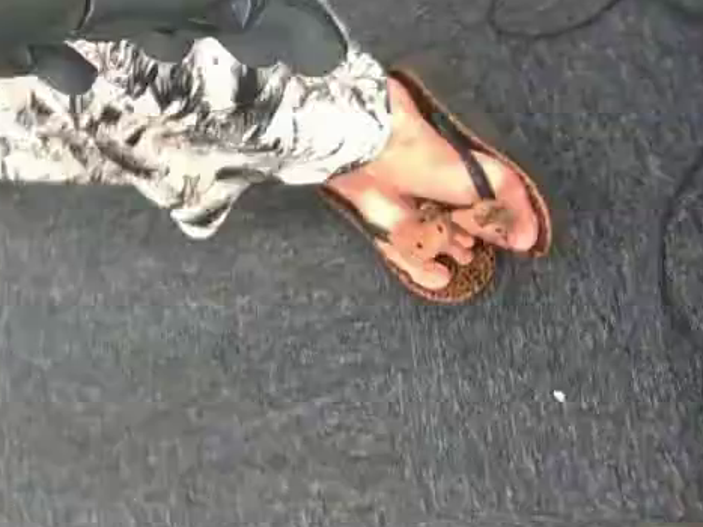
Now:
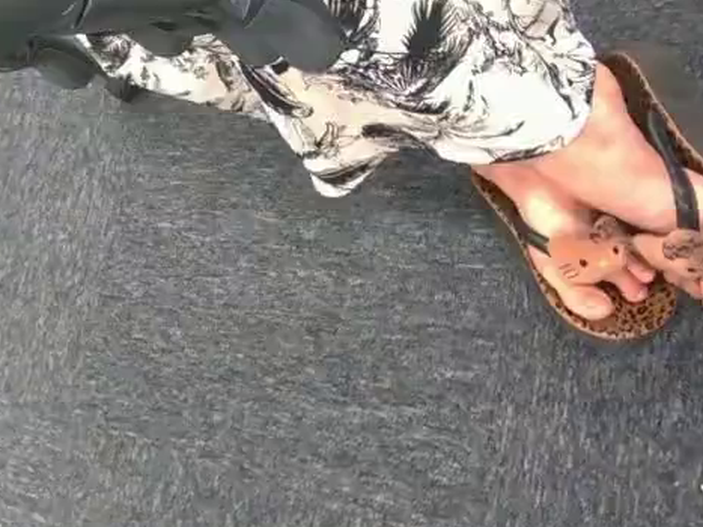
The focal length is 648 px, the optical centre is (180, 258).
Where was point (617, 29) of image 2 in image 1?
[392, 40]
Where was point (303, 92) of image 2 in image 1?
[157, 156]
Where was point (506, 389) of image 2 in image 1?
[391, 359]
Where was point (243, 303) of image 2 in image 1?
[148, 346]
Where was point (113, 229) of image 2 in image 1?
[6, 309]
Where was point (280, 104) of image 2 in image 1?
[138, 170]
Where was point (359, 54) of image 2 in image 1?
[196, 116]
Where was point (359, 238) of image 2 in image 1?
[236, 261]
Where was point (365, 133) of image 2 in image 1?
[218, 177]
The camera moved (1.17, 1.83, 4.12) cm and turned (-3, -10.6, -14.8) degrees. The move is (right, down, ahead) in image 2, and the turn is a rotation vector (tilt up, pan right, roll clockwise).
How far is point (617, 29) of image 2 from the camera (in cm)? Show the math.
Same point in image 1: (392, 40)
Lens distortion: too large to triangulate
Depth by eye ≈ 53.4 cm
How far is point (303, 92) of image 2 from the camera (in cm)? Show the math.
Same point in image 1: (157, 156)
Lens distortion: small
With the camera's turn undone = (157, 156) rotated by (3, 10.6, 14.8) degrees = (309, 133)
Shift in y = 133 − 92 = 41 px
Pixels from centre = 133 − 258 = -125 px
Depth = (focal length × move down − pixels from centre × move ahead) ÷ shift = (648 × 1.83 − (-125) × 4.12) ÷ 41 = (1185.84 − (-515)) ÷ 41 = 1700.84 ÷ 41 = 41.5 cm
